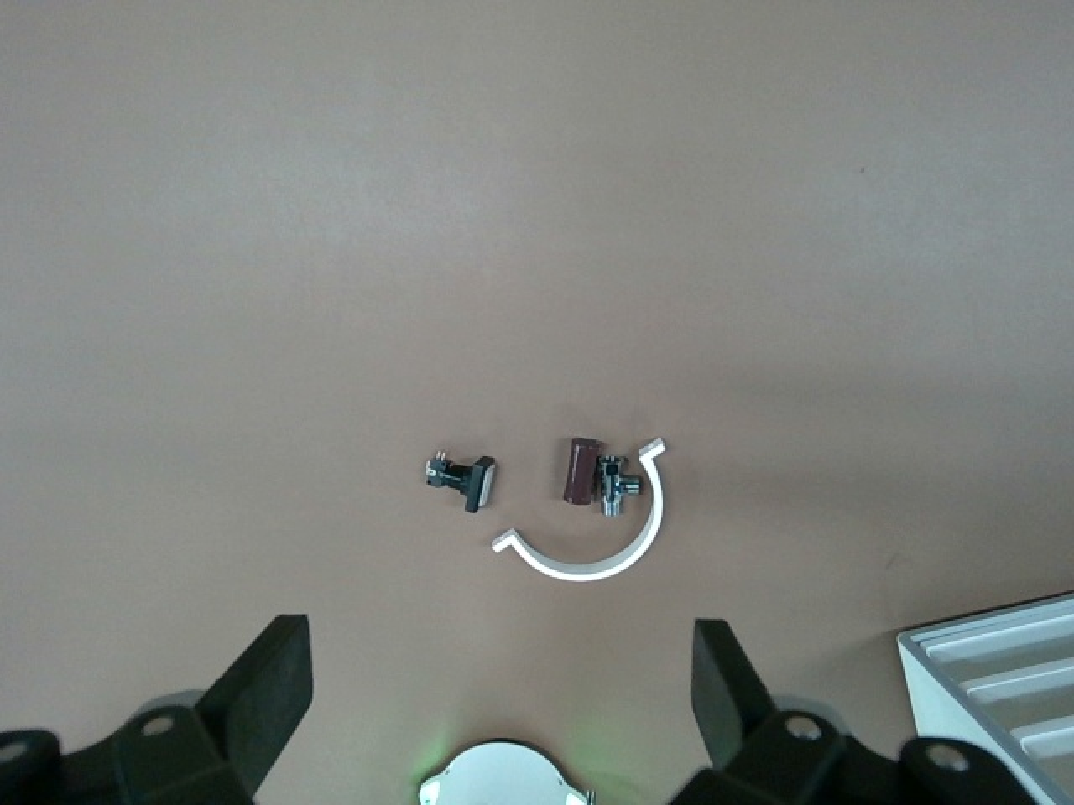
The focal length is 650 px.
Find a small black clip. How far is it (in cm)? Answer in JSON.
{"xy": [462, 478], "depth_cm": 63.9}
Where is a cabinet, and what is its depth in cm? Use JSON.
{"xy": [1007, 671], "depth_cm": 59.3}
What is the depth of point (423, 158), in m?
0.595
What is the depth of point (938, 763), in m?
0.096
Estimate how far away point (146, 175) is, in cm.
61.0
